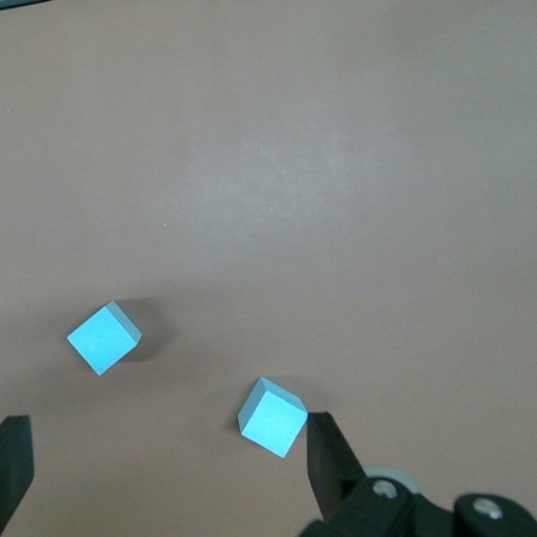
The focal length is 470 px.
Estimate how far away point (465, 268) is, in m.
0.602
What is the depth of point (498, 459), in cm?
61.0
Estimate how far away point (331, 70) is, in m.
0.595
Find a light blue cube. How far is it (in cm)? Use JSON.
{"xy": [273, 415], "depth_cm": 54.8}
